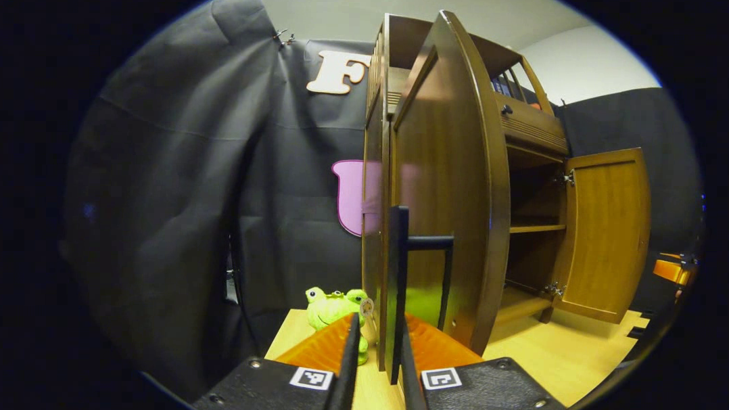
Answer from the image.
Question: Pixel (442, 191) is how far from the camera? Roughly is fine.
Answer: 16 centimetres, roughly.

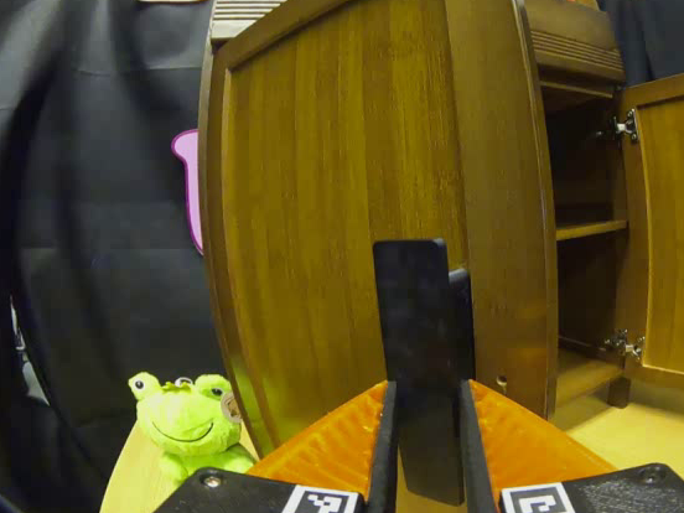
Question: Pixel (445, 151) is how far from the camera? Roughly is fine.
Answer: 15 centimetres, roughly.

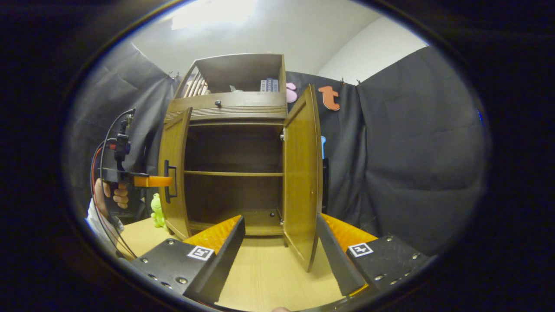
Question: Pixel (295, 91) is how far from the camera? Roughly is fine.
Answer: 100 centimetres, roughly.

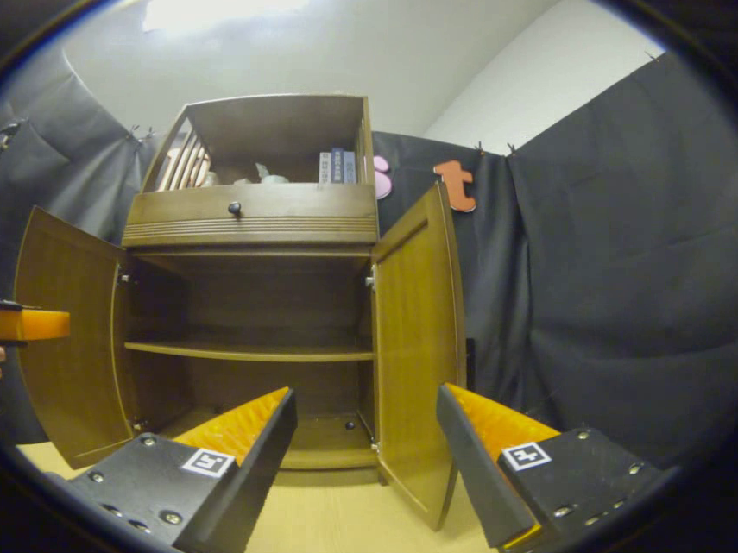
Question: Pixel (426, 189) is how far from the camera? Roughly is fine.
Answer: 105 centimetres, roughly.

